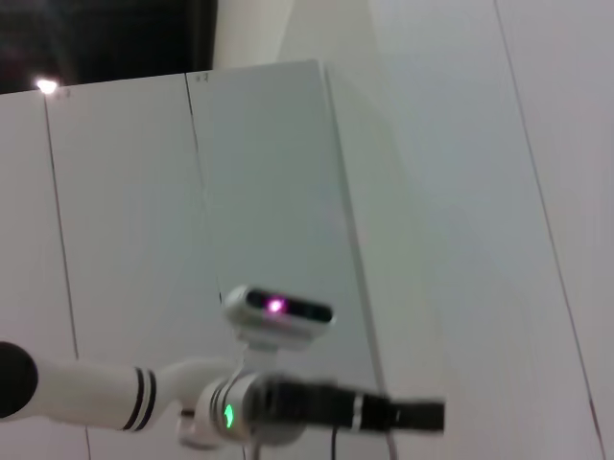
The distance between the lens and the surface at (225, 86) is 156cm.
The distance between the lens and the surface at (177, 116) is 152cm.
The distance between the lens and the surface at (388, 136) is 117cm.
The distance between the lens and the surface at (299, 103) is 157cm.
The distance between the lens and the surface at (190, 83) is 154cm.
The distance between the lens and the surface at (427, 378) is 112cm.
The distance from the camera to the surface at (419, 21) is 98cm.
